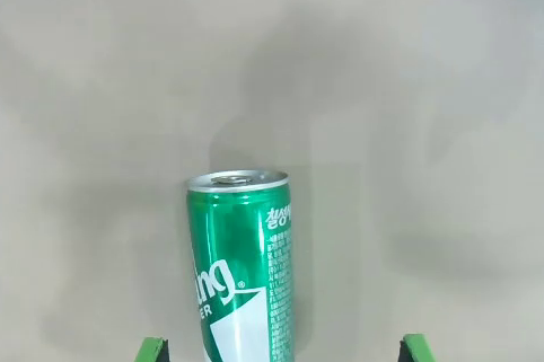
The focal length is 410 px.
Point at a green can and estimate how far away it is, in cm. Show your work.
Pixel: (240, 297)
Opposite edges: (196, 294), (292, 291)
Apparent size = sqrt((292 - 196)^2 + (294 - 291)^2) = 96 px
Real size ≈ 4.8 cm
Depth = focal length * real size / apparent size = 410 * 4.8 / 96 = 20.5 cm
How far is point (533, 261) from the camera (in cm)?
22.9
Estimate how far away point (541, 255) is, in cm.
22.7
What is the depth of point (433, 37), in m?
0.196
